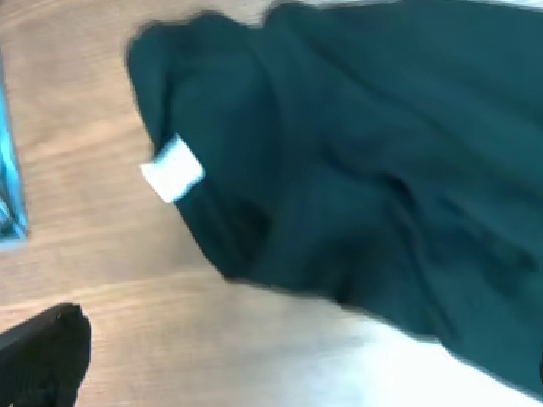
**Question:** From the fingertips, how far forward (along the gripper axis) is the small white label at [173, 173]?
[a] 225 millimeters [b] 38 millimeters [c] 69 millimeters [d] 125 millimeters
**Answer:** [a] 225 millimeters

**Question:** Distance from the jaw tips to the black garment at [495, 167] along the approach axis?
[a] 220 millimeters [b] 52 millimeters [c] 107 millimeters
**Answer:** [a] 220 millimeters

**Question:** Find the left/right offset of the black garment at [495, 167] relative to the tips of the gripper.
[a] left by 121 millimeters [b] right by 121 millimeters
**Answer:** [b] right by 121 millimeters

**Question:** Please report the left/right offset of the small white label at [173, 173] from the gripper.
[a] right by 102 millimeters [b] left by 102 millimeters
**Answer:** [b] left by 102 millimeters

